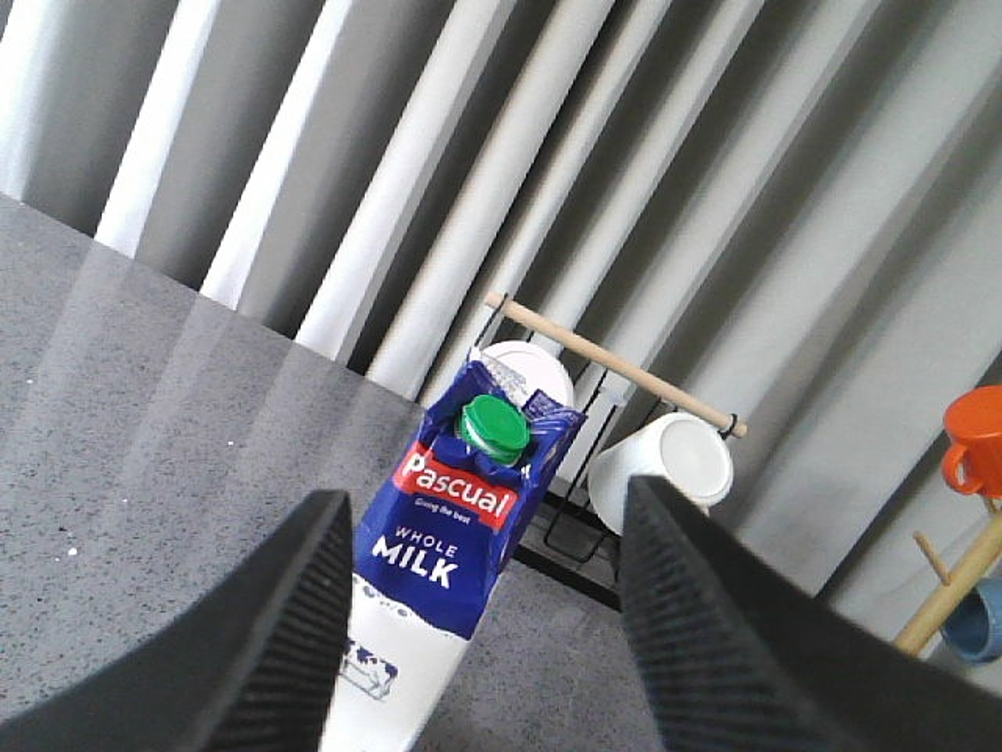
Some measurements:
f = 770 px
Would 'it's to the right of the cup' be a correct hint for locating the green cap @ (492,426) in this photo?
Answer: no
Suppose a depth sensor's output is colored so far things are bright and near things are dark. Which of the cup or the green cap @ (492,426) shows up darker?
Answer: the green cap
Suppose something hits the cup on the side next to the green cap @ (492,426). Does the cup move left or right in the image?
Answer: right
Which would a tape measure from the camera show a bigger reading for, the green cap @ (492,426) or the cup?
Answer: the cup
